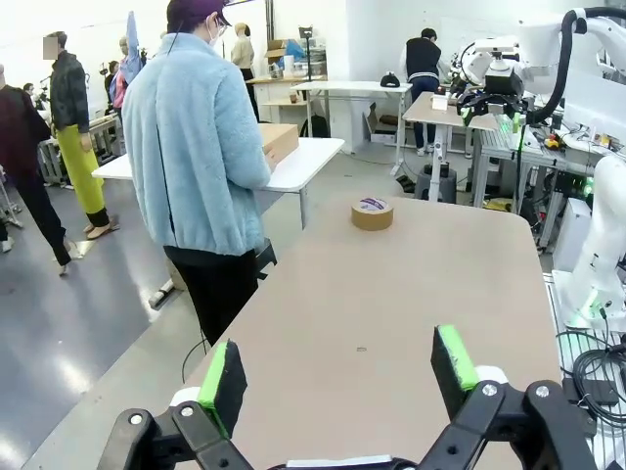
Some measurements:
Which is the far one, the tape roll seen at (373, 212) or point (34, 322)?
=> point (34, 322)
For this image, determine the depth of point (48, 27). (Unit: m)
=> approx. 3.01 m
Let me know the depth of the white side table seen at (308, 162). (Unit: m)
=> approx. 1.37 m
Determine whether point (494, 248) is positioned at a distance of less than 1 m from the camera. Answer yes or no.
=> yes
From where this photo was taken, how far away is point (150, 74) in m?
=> approx. 0.74 m
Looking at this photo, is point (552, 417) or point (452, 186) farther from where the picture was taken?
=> point (452, 186)
